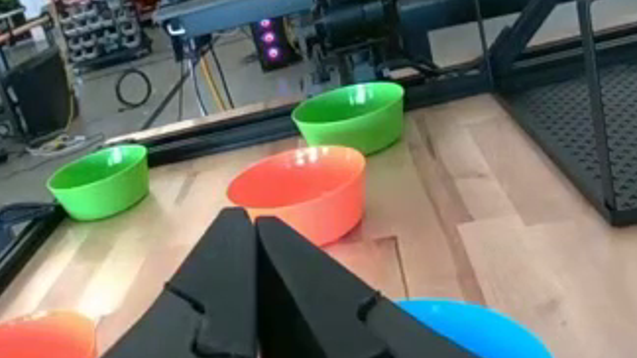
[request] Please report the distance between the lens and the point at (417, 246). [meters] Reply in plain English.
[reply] Relative to the camera, the point at (417, 246) sits at a depth of 0.380 meters.
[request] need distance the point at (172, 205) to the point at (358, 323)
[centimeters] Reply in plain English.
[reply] The point at (358, 323) lies at a distance from the point at (172, 205) of about 44.0 centimeters.
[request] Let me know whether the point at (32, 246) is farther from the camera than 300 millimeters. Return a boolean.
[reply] True
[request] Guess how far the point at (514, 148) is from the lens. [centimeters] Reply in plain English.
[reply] Relative to the camera, the point at (514, 148) sits at a depth of 44.5 centimeters.
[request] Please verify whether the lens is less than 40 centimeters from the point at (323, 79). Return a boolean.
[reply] False
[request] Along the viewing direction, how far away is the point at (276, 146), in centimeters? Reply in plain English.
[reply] The point at (276, 146) lies at roughly 54.4 centimeters from the camera.
